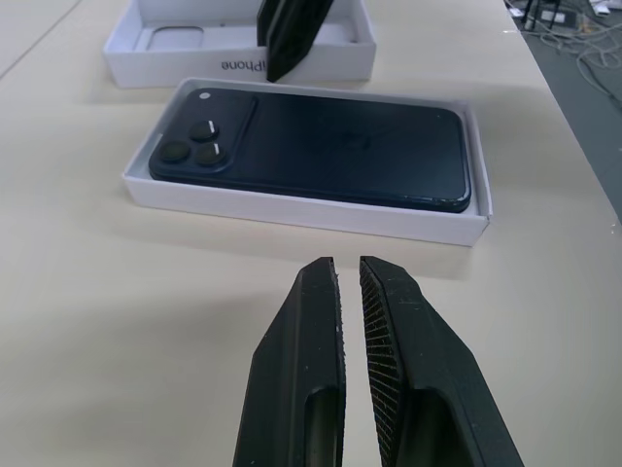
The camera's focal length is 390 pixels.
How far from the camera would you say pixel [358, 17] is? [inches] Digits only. 11.3
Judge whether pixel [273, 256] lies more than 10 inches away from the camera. Nope.
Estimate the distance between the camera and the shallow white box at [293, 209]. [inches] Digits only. 7.3
